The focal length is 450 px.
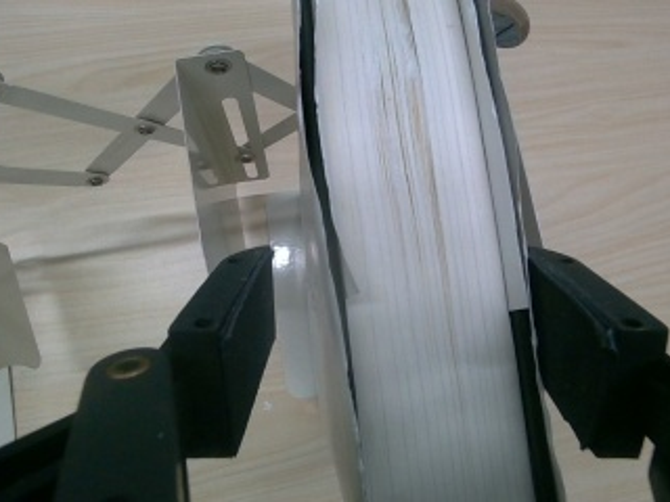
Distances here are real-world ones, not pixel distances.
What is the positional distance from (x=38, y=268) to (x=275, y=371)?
16.0 cm

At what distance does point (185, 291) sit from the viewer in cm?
29.1

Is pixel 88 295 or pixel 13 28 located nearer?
pixel 88 295

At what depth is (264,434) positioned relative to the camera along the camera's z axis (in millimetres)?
278

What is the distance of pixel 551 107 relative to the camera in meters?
0.349

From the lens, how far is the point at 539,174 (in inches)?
13.21

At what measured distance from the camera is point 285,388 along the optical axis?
285 millimetres

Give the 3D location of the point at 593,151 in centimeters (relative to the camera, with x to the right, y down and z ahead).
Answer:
(20.1, -7.7, 34.5)

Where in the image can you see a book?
(419, 260)

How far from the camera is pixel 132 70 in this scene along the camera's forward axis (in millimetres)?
320

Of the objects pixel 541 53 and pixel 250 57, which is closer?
pixel 250 57

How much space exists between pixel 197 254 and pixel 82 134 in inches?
4.48

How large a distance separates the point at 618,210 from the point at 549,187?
5.7 cm

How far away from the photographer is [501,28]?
362 mm

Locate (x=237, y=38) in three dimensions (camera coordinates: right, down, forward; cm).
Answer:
(-7.1, -15.7, 33.4)

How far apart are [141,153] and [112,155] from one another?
8.8cm

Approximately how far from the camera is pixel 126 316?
28.5 centimetres

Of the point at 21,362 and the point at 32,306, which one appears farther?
the point at 32,306

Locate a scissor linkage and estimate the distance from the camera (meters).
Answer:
(63,134), 0.305 meters
